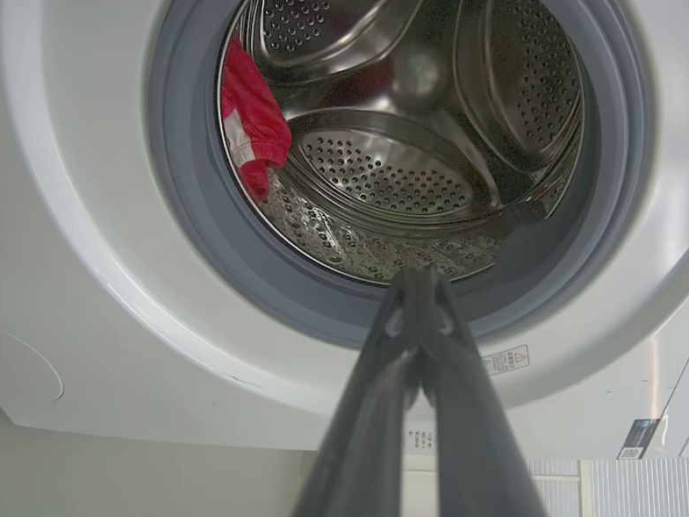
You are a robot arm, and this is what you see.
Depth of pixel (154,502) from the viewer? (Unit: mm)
About 833 millimeters.
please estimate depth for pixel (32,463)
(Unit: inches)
About 24.0 inches.
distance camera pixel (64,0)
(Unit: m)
About 0.290 meters.
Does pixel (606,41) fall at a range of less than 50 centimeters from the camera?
Yes.
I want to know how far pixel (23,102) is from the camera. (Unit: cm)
About 31.8 centimeters.
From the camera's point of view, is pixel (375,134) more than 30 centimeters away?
Yes.
